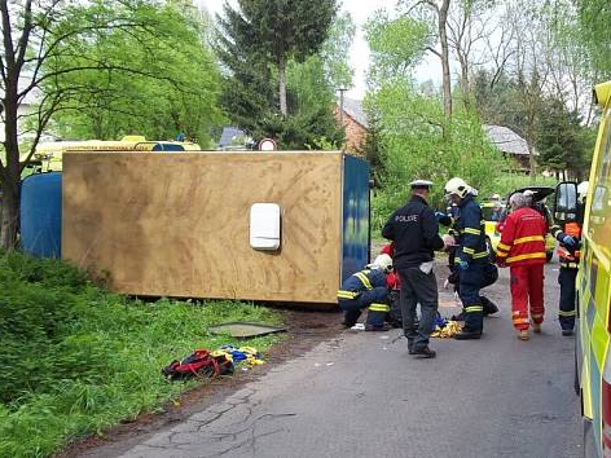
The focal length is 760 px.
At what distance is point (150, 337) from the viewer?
8502mm

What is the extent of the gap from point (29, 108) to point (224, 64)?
2568cm

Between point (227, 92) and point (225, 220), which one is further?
point (227, 92)

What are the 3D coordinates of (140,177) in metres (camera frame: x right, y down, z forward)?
(-2.30, -0.71, 10.65)

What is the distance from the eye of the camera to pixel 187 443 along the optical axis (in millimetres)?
5242

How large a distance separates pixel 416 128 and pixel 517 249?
15.5 m

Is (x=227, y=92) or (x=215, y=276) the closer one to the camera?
(x=215, y=276)

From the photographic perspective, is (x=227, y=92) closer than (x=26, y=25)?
No

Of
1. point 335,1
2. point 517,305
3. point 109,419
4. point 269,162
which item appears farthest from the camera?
point 335,1

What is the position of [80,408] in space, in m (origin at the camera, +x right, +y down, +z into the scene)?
(-1.73, 1.39, 5.92)

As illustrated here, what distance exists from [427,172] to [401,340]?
1422 centimetres

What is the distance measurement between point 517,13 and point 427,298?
40.7 m

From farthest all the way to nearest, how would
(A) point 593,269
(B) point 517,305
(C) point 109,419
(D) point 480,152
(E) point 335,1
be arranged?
(E) point 335,1 > (D) point 480,152 > (B) point 517,305 > (C) point 109,419 > (A) point 593,269

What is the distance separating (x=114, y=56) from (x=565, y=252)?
7.16m

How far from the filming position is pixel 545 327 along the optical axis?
365 inches

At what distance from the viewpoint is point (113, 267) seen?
35.7 ft

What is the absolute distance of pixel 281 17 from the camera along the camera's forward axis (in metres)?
35.6

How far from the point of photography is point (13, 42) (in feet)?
36.0

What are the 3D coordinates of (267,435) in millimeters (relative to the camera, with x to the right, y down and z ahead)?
(-266, 1443, 5315)

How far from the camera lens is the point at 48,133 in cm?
2101

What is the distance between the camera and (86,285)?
10559mm

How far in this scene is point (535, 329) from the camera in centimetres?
895

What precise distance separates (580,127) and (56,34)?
35149 mm
